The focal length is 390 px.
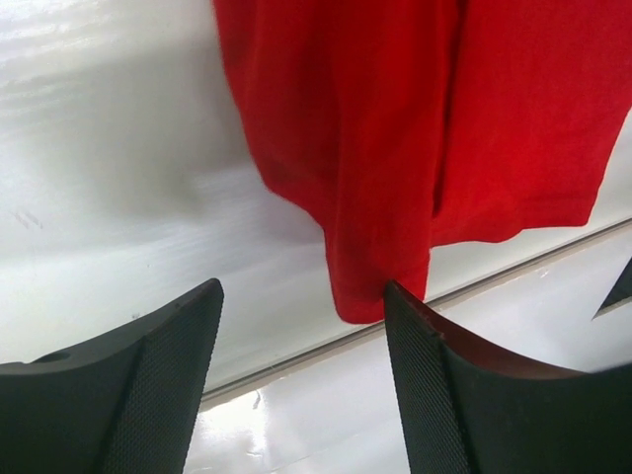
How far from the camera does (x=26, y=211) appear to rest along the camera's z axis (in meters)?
0.135

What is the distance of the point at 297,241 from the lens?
187mm

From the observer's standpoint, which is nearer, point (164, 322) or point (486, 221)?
point (164, 322)

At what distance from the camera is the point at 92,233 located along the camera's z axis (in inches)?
5.85

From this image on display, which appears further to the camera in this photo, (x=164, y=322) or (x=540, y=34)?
(x=540, y=34)

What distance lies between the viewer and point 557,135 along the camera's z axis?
18.4 centimetres

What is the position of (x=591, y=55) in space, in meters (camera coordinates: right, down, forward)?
(0.118, -0.077, 0.162)

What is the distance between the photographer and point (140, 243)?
159 mm

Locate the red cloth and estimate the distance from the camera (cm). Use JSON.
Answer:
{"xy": [395, 148], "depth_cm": 13.5}

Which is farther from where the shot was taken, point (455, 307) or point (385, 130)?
point (455, 307)

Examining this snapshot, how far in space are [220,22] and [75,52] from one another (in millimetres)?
43

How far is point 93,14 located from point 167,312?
86 mm

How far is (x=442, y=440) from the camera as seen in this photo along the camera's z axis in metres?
0.078

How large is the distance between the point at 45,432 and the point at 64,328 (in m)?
0.136

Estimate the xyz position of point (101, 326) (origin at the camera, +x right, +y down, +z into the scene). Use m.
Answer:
(-0.099, 0.041, 0.178)

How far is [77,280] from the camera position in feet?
0.523

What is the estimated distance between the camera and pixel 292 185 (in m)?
0.155
